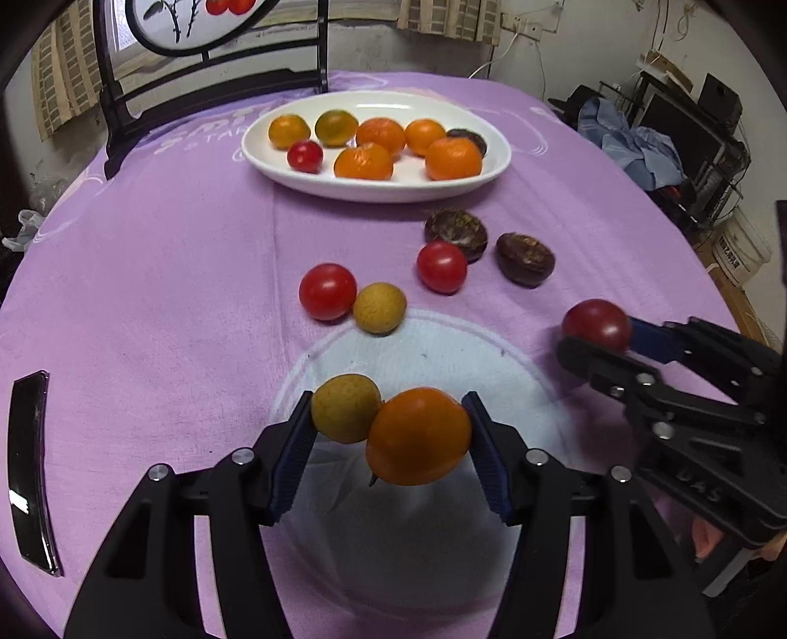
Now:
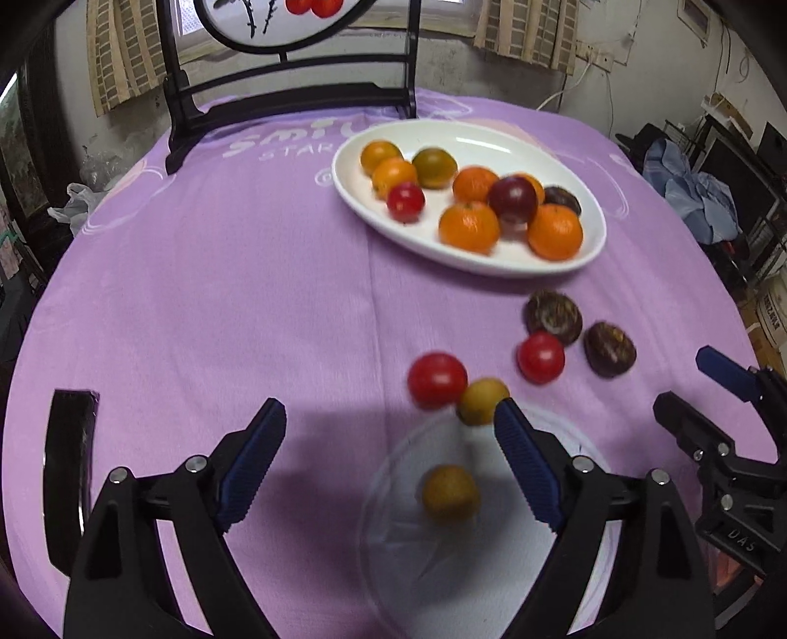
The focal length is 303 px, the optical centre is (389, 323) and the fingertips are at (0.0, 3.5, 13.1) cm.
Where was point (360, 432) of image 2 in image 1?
[261, 354]
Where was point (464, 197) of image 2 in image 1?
[362, 144]
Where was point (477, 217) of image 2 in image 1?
[367, 152]
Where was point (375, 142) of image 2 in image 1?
[282, 116]
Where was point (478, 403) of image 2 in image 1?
[369, 305]
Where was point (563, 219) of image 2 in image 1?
[457, 145]
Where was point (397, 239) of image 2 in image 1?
[297, 185]
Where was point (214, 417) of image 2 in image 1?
[137, 362]
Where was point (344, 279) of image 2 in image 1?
[250, 229]
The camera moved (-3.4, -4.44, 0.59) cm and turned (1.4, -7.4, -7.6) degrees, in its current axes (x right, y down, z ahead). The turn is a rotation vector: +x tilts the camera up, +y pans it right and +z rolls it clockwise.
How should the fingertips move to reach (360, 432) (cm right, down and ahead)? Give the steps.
In image 1: (261, 354)
Lens distortion: small
Corrected for the turn = (261, 354) rotated by (-1.4, 7.4, 7.6) degrees = (301, 346)
Parallax in y = 346 - 432 = -86 px
Pixels from centre = 346 - 323 = 23 px
Depth = (focal length * move down - pixels from centre * move ahead) / parallax = (303 * (-4.44) - 23 * 0.59) / (-86) = (-1345.32 - 13.57) / (-86) = -1358.89 / (-86) = 15.8 cm
Right of the camera ≈ -1.6 cm
Down from the camera ≈ 6.0 cm
From the fingertips = (right, down, depth) - fingertips = (-1.6, 6.0, 15.8) - (0.0, 3.5, 13.1) = (-1.6, 2.5, 2.7) cm
Between the fingers? no
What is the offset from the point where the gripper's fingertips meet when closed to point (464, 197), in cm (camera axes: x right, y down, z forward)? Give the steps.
In image 1: (362, 144)
Lens distortion: too large to triangulate
Depth ≈ 22.5 cm
Right of the camera ≈ 6.1 cm
Down from the camera ≈ -10.2 cm
From the fingertips = (right, down, depth) - fingertips = (6.1, -10.2, 22.5) - (0.0, 3.5, 13.1) = (6.1, -13.7, 9.4) cm
Between the fingers? no
